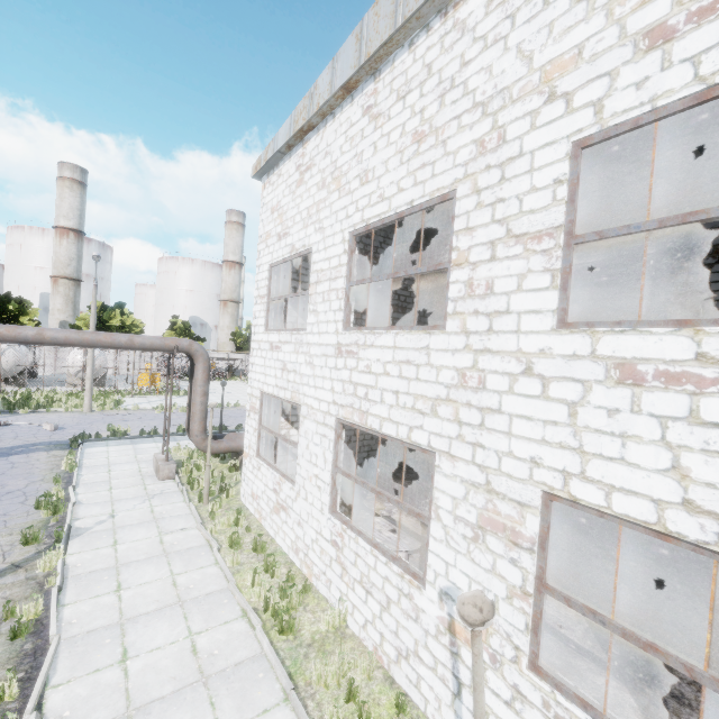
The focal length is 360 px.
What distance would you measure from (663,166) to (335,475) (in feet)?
43.2

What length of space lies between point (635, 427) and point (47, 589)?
10718mm

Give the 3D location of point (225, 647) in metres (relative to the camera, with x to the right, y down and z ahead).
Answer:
(-2.36, 5.06, 6.31)

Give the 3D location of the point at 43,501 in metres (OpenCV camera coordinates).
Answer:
(-9.37, 4.21, 10.65)

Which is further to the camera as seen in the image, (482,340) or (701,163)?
(701,163)

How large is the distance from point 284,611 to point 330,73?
11.2m

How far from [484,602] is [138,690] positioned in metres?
5.78

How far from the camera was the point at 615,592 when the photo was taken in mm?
8070

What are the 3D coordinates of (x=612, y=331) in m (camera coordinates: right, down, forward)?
(2.58, -0.28, 3.66)

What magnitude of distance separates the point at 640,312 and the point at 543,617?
34.7ft

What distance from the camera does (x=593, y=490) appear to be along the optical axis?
3.73 m

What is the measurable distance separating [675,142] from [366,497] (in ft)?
45.0

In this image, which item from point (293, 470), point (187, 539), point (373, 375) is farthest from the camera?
point (293, 470)

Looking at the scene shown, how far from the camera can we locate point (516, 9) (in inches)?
186

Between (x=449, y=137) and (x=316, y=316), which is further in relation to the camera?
(x=316, y=316)

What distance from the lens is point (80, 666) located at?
575 cm

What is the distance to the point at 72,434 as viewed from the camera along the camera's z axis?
18.7m

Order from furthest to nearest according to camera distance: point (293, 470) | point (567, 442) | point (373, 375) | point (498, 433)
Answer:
1. point (293, 470)
2. point (373, 375)
3. point (498, 433)
4. point (567, 442)

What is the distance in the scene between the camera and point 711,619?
7406 mm

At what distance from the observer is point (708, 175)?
33.0ft

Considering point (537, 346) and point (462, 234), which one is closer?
point (537, 346)

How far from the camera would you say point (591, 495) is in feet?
12.3

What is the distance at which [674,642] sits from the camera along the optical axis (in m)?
6.70
